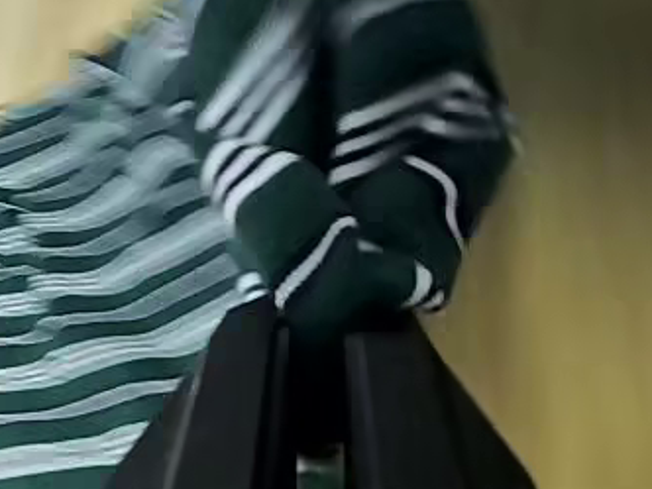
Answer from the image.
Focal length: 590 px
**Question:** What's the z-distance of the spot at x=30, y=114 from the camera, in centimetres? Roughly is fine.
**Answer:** Close to 31 centimetres.

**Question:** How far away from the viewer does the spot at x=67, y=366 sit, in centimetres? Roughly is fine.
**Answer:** The spot at x=67, y=366 sits about 22 centimetres away.

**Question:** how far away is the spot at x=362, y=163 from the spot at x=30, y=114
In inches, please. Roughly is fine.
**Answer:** Roughly 11 inches.

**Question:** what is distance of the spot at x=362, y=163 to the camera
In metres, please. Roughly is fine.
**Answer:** Depth: 0.10 metres.

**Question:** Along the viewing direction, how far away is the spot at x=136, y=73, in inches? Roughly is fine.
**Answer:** 11 inches.

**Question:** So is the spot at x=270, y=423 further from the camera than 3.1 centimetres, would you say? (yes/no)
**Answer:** yes

